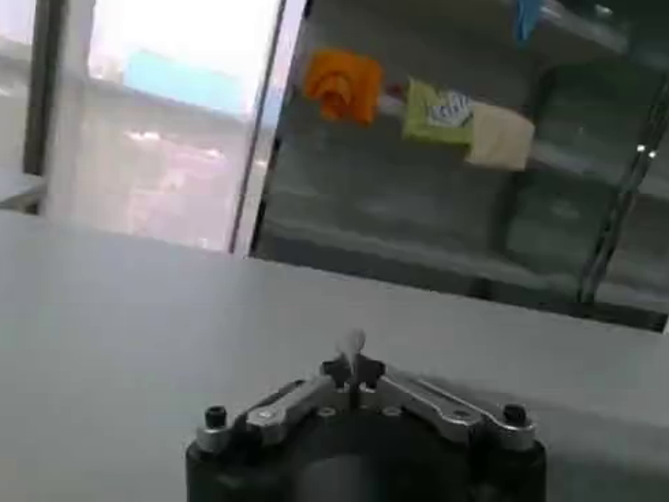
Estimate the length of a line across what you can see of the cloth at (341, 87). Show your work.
Actual span ≈ 15.3 cm
Opposite edges: (335, 119), (348, 53)
Span in the image = sqrt((348 - 335)^2 + (119 - 53)^2) = 67 px
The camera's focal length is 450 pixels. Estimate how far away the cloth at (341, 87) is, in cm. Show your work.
Depth = focal length * actual span / span in the image = 450 * 15.3 / 67 = 102.8 cm
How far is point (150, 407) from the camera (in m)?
0.27
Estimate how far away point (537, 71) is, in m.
1.57
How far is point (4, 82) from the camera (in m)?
1.46
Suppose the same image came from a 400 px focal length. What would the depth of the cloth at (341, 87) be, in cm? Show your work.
Depth = focal length * actual span / span in the image = 400 * 15.3 / 67 = 91.3 cm
